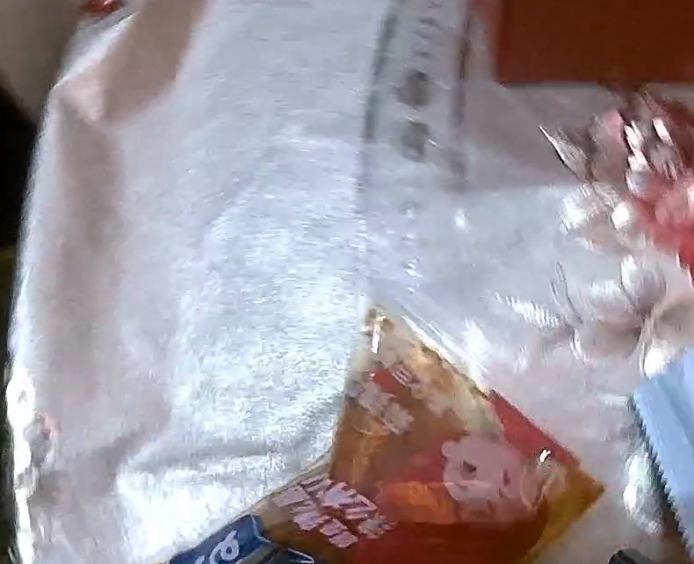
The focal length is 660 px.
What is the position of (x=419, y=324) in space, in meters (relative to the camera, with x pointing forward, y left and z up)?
(0.193, -0.021, -0.013)

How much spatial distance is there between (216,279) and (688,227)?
0.511 feet

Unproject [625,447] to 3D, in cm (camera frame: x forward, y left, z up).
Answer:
(17.1, -8.0, -4.6)

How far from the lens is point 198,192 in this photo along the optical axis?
0.222 meters

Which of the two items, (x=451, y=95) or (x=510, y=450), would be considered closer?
(x=510, y=450)

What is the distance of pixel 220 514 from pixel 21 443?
66mm

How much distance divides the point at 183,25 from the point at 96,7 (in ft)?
0.131

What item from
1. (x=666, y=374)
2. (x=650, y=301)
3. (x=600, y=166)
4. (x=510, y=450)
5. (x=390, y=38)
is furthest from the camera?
(x=390, y=38)

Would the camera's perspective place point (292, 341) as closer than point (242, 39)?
Yes

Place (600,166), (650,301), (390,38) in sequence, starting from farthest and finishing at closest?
(390,38)
(600,166)
(650,301)

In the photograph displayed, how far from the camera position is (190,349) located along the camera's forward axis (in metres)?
0.199

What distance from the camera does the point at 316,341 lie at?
0.196 meters

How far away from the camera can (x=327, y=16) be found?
25.6 cm

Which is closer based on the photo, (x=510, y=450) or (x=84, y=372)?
(x=510, y=450)

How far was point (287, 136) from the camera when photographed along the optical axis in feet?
0.752

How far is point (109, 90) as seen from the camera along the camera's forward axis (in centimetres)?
22.9

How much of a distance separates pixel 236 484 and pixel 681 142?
0.190m

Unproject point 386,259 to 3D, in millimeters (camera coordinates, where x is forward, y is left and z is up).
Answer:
(204, -12, 7)

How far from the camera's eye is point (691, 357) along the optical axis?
0.532 feet

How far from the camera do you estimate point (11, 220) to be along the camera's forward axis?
26.5 cm

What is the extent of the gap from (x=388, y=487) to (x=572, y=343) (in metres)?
0.080

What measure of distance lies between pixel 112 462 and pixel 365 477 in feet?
0.284

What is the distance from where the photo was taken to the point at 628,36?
7.94 inches
